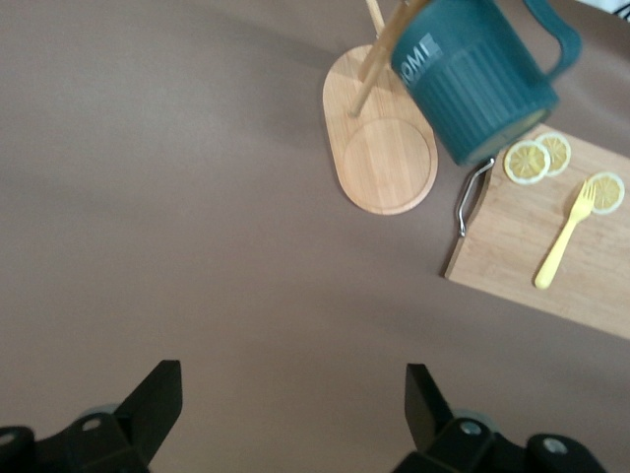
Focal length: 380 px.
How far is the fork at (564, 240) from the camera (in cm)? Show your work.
Actual size ≈ 15.6 cm
Edges: (540, 288), (593, 186)
Size in pixels = √((593 - 540)² + (288 - 186)²) = 115 px
Depth = focal length × actual size / size in pixels = 380 × 15.6 / 115 = 51.5 cm
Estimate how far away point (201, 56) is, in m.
0.480
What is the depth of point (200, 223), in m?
0.514
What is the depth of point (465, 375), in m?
0.575
